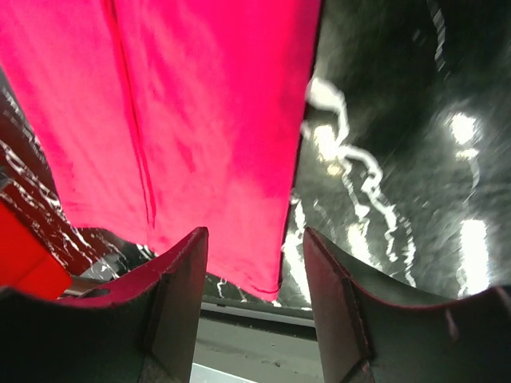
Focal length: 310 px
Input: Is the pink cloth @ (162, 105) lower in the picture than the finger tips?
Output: no
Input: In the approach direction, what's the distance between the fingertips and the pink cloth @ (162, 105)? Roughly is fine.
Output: 8 centimetres
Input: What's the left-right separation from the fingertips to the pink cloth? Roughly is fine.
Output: 6 centimetres to the left
